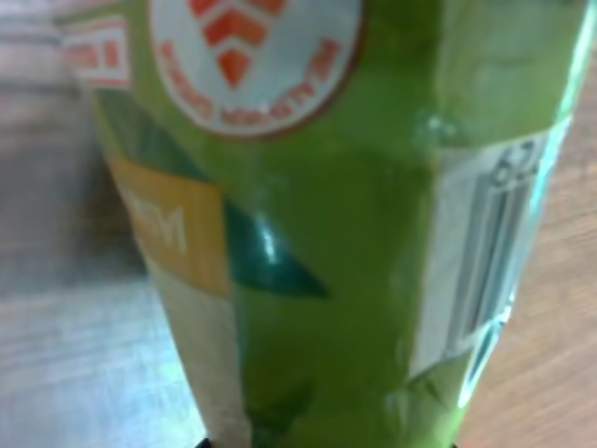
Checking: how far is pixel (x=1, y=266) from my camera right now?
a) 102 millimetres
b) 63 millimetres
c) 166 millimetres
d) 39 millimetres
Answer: a)
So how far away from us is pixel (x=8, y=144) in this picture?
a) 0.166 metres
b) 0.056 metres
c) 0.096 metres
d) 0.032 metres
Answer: c)
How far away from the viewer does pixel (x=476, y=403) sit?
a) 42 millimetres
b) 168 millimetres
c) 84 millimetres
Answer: b)
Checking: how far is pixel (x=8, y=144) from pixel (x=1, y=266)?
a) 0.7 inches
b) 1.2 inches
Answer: b)
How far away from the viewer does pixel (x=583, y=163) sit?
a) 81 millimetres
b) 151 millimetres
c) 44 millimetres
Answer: b)
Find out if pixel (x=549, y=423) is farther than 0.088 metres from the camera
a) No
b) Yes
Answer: b)
